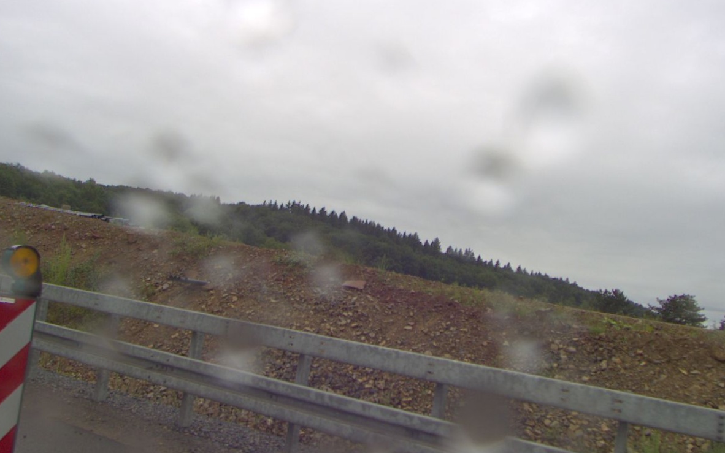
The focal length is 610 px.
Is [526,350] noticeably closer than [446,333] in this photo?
Yes

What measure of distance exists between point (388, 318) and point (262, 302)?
10.3ft

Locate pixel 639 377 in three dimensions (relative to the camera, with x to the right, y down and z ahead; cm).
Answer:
(458, 240, 982)

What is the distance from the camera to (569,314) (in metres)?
12.5

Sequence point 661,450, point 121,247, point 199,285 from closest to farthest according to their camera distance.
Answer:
point 661,450 → point 199,285 → point 121,247

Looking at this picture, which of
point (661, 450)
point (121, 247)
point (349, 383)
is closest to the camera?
point (661, 450)

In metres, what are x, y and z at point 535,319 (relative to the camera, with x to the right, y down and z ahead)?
(3.52, 1.82, 12.19)

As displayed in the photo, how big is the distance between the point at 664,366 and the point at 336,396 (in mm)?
5596

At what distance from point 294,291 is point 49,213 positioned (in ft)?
45.4

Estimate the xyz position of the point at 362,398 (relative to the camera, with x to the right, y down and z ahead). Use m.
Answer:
(0.00, 2.95, 10.55)

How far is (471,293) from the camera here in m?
13.9

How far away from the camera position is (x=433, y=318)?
12389 millimetres

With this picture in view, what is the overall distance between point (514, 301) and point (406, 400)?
165 inches

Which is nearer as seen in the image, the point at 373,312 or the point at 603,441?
the point at 603,441

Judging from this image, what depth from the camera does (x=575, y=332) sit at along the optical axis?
11.4m

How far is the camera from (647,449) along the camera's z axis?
305 inches

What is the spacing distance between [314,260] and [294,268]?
0.68 meters

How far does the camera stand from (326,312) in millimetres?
13053

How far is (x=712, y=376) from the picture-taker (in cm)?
957

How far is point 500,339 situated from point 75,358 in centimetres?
778

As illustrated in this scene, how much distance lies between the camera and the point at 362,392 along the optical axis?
420 inches

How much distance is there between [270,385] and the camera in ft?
36.1

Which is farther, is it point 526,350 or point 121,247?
point 121,247
